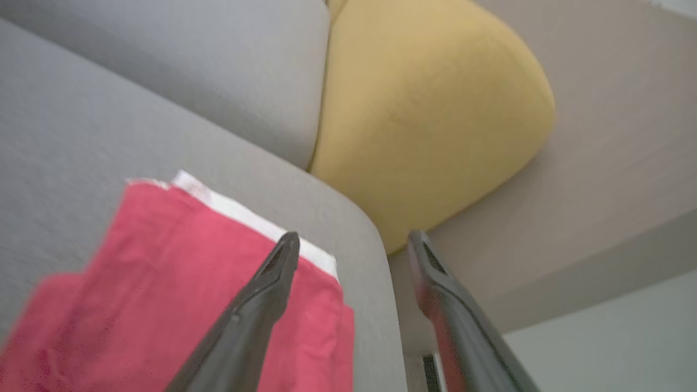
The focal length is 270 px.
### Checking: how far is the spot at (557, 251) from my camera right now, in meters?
About 0.430 m

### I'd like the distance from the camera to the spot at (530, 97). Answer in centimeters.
About 42.3 cm

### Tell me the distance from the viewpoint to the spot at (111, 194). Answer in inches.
About 8.3 in

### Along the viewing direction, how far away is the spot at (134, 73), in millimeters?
About 373 mm

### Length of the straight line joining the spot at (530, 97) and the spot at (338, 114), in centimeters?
About 33.5 cm

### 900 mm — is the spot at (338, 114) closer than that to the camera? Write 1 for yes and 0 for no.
1

